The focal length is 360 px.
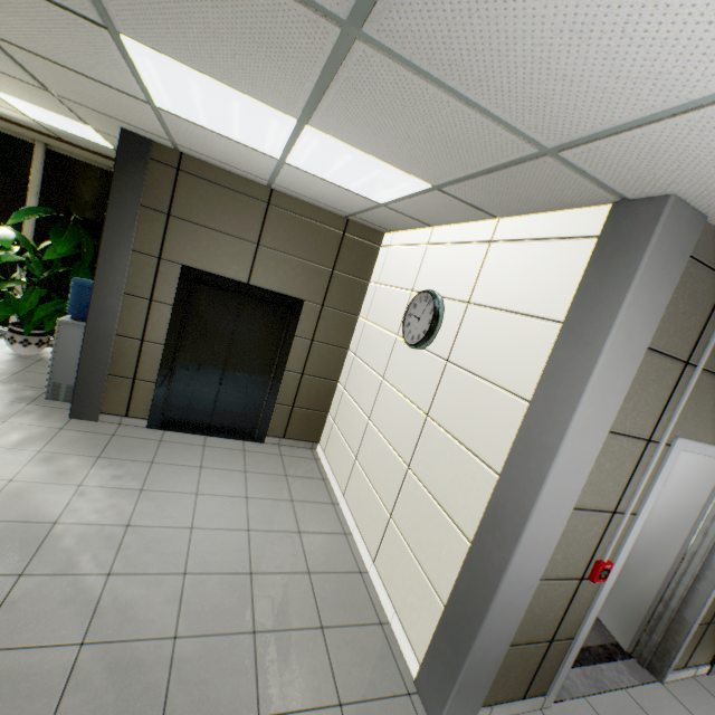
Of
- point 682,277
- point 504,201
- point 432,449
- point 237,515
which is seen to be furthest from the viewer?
point 237,515

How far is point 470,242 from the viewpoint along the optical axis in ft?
10.0

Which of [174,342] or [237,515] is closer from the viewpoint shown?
[237,515]

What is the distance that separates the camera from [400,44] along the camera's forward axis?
1.26 meters

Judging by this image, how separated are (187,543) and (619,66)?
3.84 meters

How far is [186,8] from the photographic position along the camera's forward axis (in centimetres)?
144

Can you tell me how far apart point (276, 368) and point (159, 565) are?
261 centimetres

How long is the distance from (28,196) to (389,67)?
7.09 m

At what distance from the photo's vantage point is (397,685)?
7.96 ft

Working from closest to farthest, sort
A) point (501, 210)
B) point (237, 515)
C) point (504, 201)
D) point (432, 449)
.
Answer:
point (504, 201), point (501, 210), point (432, 449), point (237, 515)

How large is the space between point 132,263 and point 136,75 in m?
2.22

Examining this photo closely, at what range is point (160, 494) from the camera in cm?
348

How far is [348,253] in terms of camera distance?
479 cm

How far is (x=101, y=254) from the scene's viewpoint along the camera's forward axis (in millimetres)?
3910

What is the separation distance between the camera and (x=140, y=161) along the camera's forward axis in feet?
12.5

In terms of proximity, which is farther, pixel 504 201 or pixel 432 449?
pixel 432 449

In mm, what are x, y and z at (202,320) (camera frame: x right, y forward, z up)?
(-1968, 4547, 476)

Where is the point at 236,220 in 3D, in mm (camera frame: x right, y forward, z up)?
(-1446, 4266, 1633)

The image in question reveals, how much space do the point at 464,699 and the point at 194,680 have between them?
1.63m

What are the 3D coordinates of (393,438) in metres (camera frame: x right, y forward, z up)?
(0.35, 3.49, -0.79)

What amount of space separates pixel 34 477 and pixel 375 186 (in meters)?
3.94

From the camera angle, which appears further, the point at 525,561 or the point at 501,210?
the point at 501,210

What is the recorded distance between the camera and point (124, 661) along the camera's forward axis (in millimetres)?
2078
